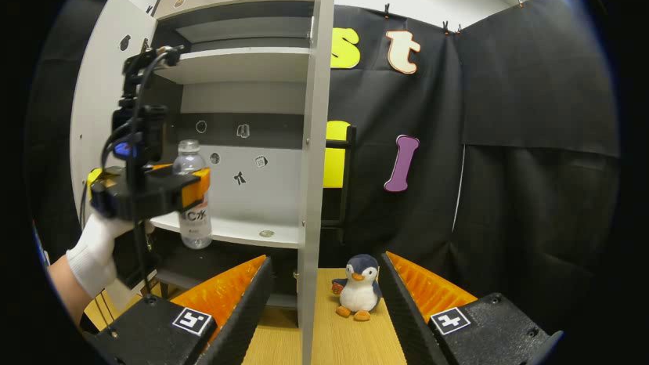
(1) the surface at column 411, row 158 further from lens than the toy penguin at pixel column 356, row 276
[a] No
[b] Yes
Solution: b
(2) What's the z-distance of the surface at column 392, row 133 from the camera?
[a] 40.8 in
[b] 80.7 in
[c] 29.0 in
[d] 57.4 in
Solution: a
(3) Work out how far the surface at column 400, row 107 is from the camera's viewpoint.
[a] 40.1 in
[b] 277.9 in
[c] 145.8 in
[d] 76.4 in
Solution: a
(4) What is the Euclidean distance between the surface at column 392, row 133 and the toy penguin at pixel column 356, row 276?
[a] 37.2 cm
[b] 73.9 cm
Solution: b
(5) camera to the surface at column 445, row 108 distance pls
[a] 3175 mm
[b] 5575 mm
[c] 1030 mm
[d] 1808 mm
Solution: c
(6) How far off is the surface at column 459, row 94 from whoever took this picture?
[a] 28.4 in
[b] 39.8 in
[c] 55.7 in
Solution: b
